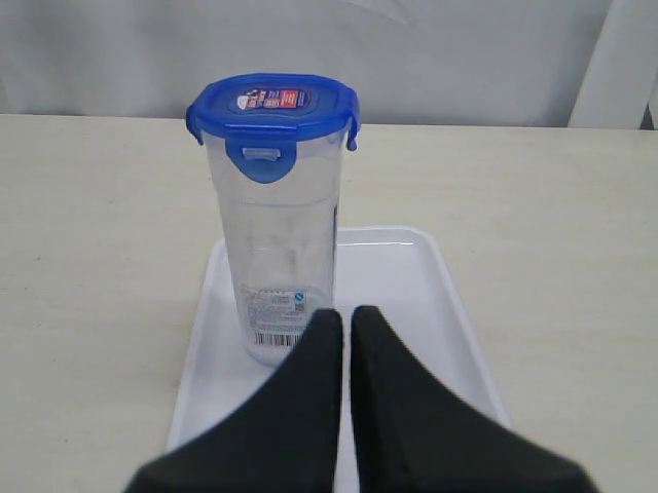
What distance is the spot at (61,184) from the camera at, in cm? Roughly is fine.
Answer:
about 53 cm
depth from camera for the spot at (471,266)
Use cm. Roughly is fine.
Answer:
about 43 cm
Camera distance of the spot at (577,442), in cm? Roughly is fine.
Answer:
about 30 cm
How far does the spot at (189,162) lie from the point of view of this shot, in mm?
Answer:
about 583 mm
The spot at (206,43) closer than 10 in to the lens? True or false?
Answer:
false
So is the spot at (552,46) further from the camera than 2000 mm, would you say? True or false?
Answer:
false
